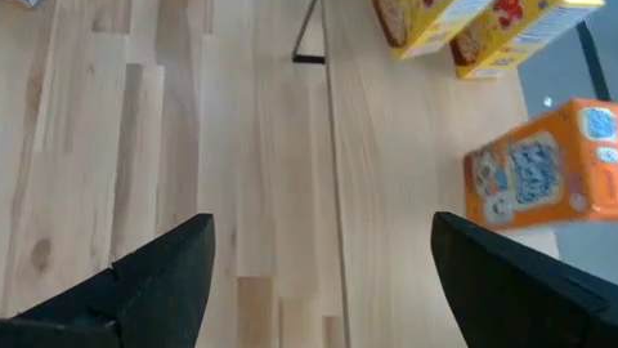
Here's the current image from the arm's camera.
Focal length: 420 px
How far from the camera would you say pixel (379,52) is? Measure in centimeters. Maybe 39.0 cm.
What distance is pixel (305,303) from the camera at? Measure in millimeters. I'd say 459 mm.
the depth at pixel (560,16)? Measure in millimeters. It's roughly 309 mm from the lens.
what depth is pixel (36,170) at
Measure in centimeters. The depth is 42.8 cm.
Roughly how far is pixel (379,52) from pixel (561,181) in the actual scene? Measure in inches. Best guess: 7.6 in.
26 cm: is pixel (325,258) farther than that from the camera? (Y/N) Y
